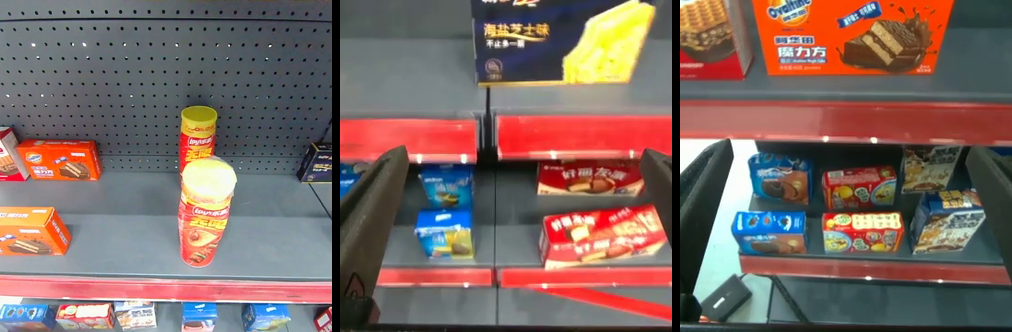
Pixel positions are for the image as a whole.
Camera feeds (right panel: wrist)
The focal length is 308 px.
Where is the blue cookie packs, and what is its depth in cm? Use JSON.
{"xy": [768, 230], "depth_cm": 55.3}
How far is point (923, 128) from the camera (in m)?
0.293
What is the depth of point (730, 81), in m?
0.308
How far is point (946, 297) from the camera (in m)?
0.896
